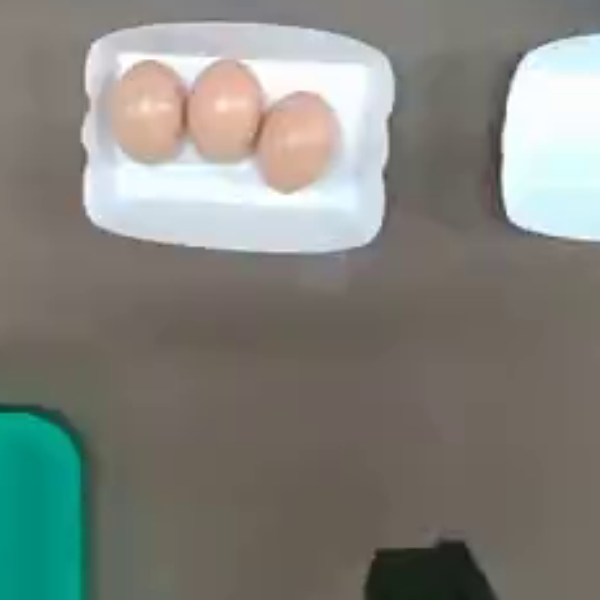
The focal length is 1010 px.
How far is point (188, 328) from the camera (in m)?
0.63
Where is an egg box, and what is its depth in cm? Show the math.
Position in the image: (196, 203)
Edge pixels: (84, 126), (388, 147)
Span in the image = √((388 − 84)² + (147 − 126)²) = 305 px
Real span ≈ 17.4 cm
Depth = focal length × real span / span in the image = 1010 × 17.4 / 305 = 57.6 cm
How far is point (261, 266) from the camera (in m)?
0.61
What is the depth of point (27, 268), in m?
0.62
